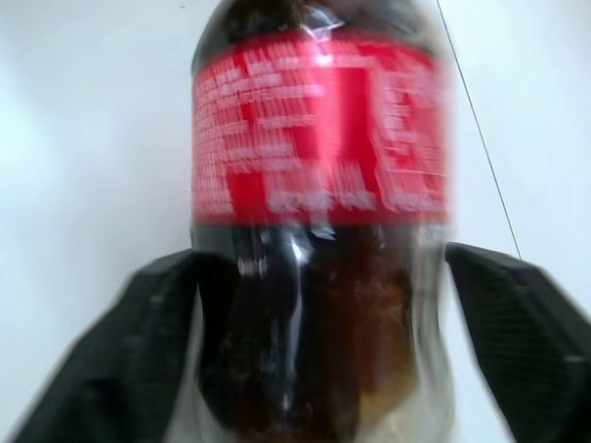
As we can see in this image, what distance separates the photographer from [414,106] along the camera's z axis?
0.078 metres

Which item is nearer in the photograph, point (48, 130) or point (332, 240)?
point (332, 240)

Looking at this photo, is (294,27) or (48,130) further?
(48,130)

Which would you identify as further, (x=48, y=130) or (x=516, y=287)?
(x=48, y=130)

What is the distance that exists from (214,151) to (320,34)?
0.031m

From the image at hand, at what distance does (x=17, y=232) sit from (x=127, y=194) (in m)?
0.027

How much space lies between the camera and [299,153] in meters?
0.071

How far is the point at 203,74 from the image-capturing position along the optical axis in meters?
0.083

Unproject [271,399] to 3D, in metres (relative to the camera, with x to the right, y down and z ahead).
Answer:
(-0.005, 0.034, 0.073)

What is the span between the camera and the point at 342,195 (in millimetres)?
71

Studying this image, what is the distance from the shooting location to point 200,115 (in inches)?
3.31

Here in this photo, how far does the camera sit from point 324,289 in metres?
0.072

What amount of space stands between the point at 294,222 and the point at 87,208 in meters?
0.061

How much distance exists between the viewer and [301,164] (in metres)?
0.071

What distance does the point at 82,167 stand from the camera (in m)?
0.101

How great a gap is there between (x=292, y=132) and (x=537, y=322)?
5.4 cm

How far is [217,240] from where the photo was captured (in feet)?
0.259

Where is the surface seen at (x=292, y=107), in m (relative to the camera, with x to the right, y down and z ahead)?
(-0.001, -0.021, 0.072)

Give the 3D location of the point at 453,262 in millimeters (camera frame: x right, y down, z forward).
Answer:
(39, 10, 94)

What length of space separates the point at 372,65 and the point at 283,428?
0.071m
